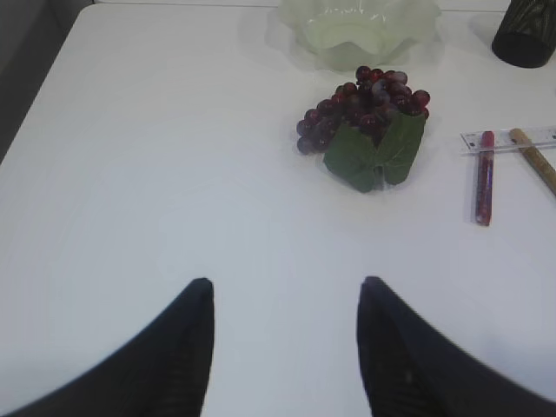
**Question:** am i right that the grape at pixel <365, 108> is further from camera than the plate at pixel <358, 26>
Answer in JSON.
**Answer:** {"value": false}

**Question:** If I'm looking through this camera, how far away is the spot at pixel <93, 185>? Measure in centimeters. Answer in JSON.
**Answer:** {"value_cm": 44.3}

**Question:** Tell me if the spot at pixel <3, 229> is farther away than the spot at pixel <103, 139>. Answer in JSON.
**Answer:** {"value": false}

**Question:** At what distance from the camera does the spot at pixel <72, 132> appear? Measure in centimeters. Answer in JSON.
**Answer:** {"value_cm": 48.9}

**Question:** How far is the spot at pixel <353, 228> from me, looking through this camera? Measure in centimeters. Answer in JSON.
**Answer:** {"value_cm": 41.8}

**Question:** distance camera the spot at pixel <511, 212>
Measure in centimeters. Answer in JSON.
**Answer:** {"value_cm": 43.6}

